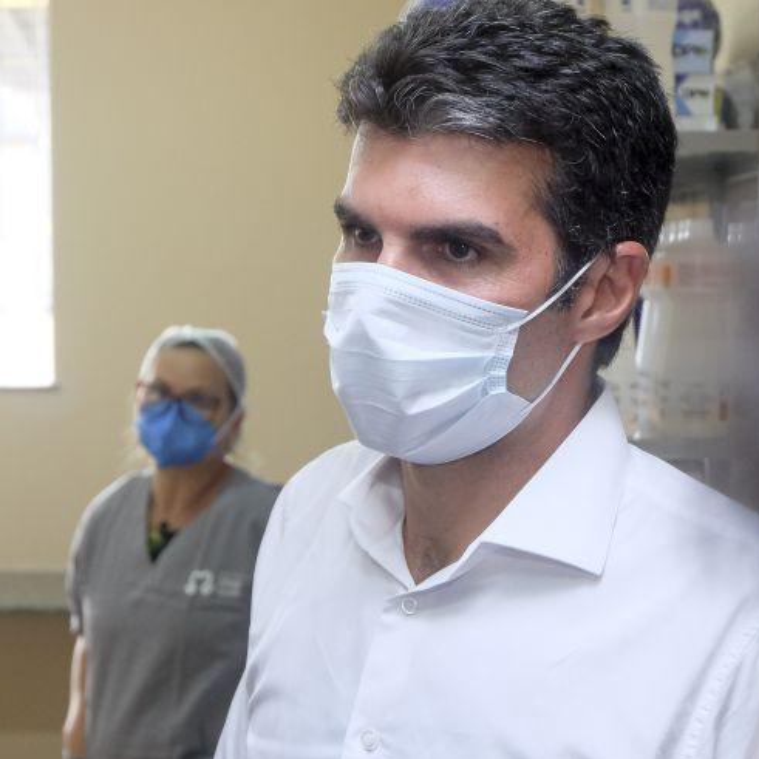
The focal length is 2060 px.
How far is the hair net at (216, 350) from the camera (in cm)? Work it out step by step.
Endpoints: (142, 359), (247, 385)
True span ≈ 18.0 cm
Span in pixels = √((247 - 142)² + (385 - 359)²) = 108 px
Depth = focal length × true span / span in pixels = 2060 × 18.0 / 108 = 343.3 cm
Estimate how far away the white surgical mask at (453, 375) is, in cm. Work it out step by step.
Endpoints: (328, 349), (580, 349)
True span ≈ 14.5 cm
Span in pixels = 580 - 328 = 252 px
Depth = focal length × true span / span in pixels = 2060 × 14.5 / 252 = 118.5 cm
